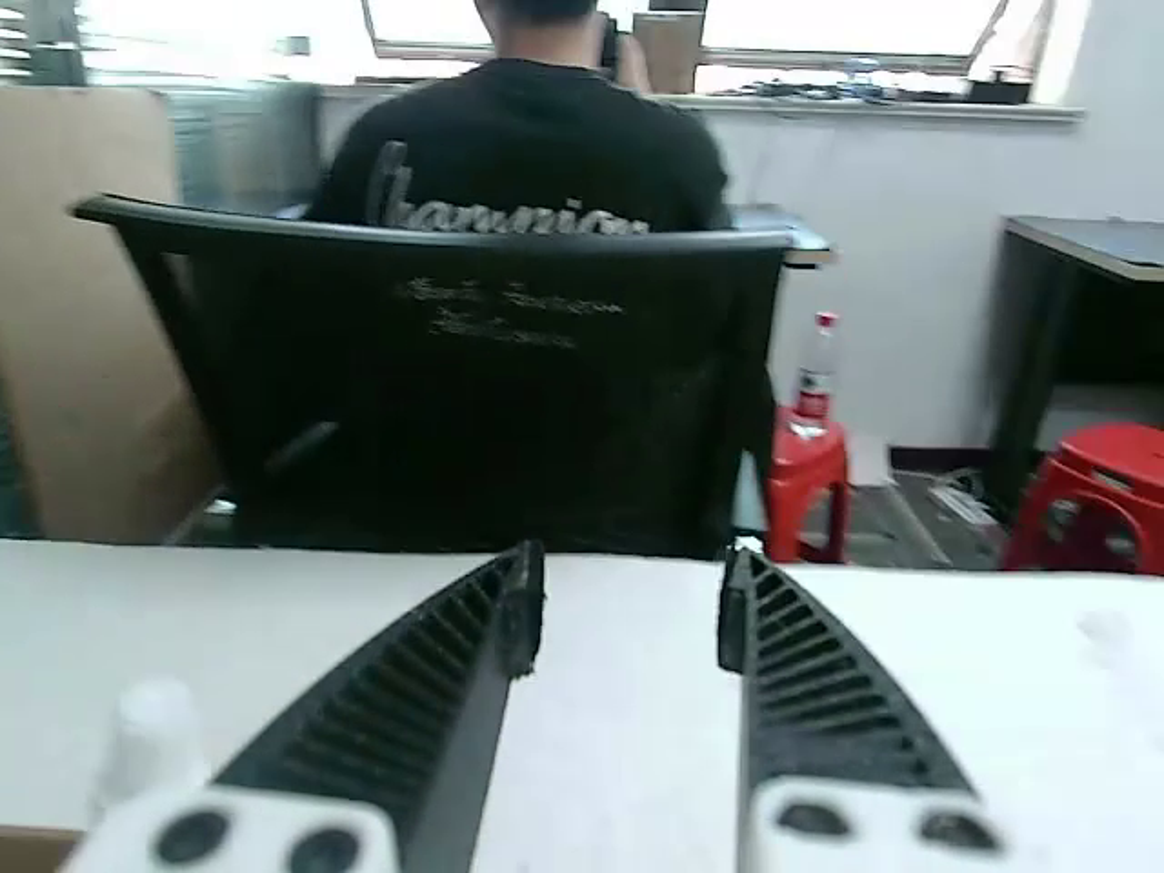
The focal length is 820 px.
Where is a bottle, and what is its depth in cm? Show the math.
Location: (813, 386)
Endpoints: (805, 439), (826, 313)
Span in pixels = sqrt((826 - 805)^2 + (439 - 313)^2) = 128 px
Real span: about 21.4 cm
Depth = focal length * real span / span in pixels = 820 * 21.4 / 128 = 137.1 cm
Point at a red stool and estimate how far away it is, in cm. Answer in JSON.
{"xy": [1093, 508], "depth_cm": 136.5}
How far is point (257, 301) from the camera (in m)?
0.556
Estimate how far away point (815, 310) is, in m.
1.848
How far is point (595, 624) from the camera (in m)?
0.438
